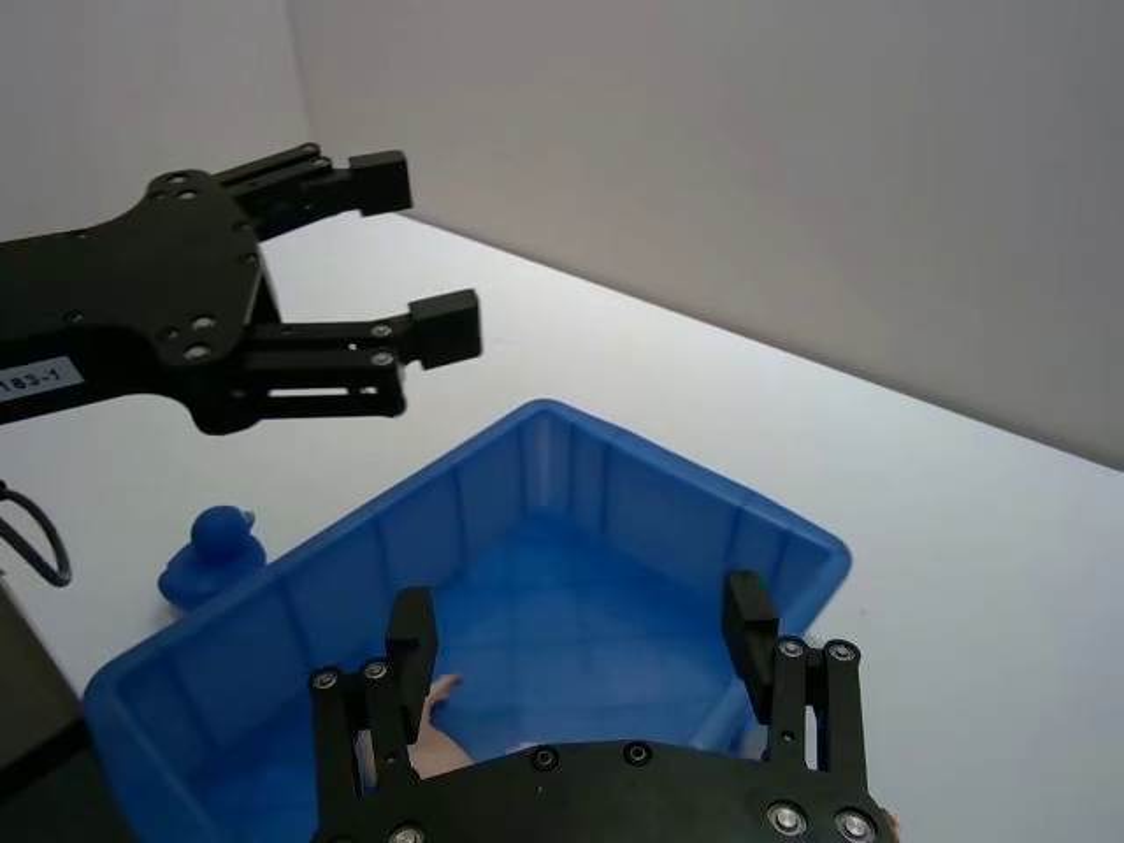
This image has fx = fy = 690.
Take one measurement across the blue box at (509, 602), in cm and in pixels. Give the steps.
True size ≈ 28.1 cm
Edges: (85, 696), (826, 532)
Size in pixels = √((826 − 85)² + (696 − 532)²) = 759 px
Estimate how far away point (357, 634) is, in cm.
31.7
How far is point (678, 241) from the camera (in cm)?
58.5
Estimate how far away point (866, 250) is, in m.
0.49
